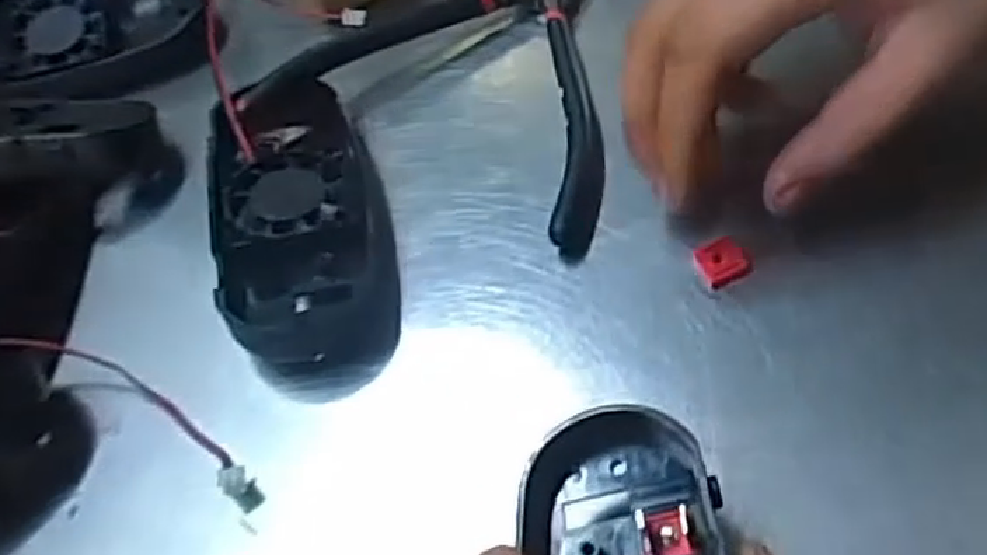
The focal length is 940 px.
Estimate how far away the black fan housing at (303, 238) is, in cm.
31.0
